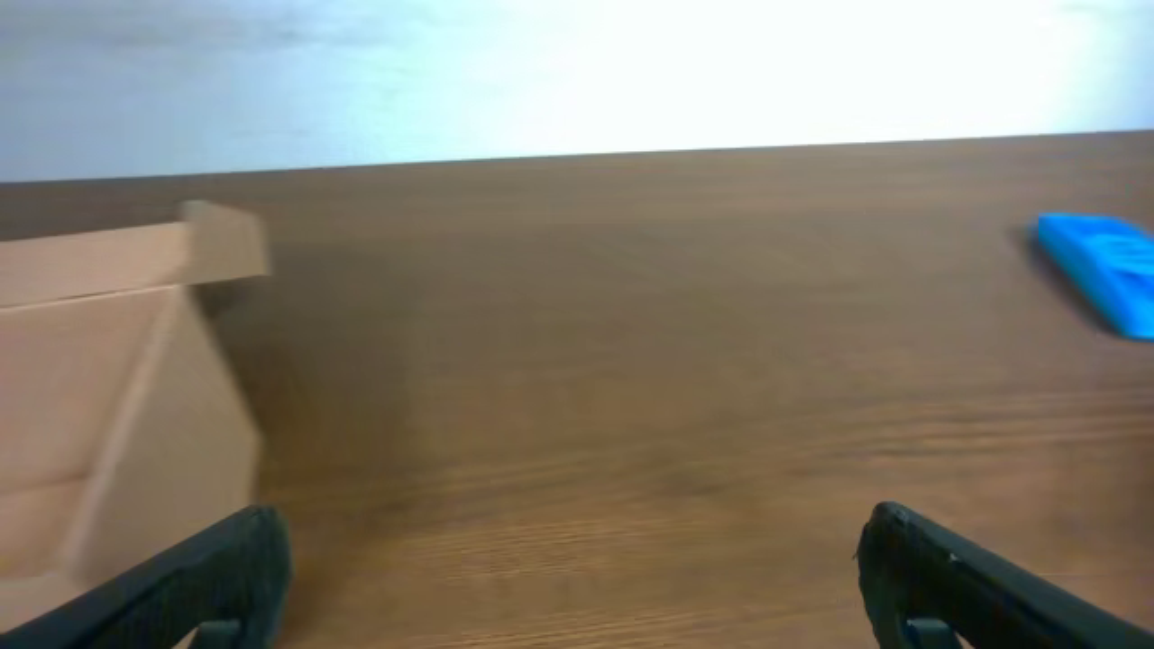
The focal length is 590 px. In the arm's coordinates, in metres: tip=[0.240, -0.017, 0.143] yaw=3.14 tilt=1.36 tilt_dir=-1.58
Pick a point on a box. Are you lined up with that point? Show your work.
Box: at (130, 442)
Going straight down, the gripper lands: below the image
Gap right in the image ≈ -0.144 m
Gap up in the image ≈ 0.070 m
Image right, in the arm's axes = (cos(yaw), sin(yaw)) = (cos(3.14), sin(3.14)) = (-1.000, 0.002)
Image up, in the arm's axes = (-sin(yaw), cos(yaw)) = (-0.002, -1.000)
Move = gap right * image right + gap up * image up = -0.144 * (-1.000, 0.002) + 0.070 * (-0.002, -1.000) = (0.144, -0.070) m
Goal = tip + move = (0.240, -0.017) + (0.144, -0.070) = (0.384, -0.087) m
Length of the move = sqrt(0.144^2 + (-0.070)^2) = 0.160 m
Lined up (within 0.02 m)? 0.160 >= 0.02, so no
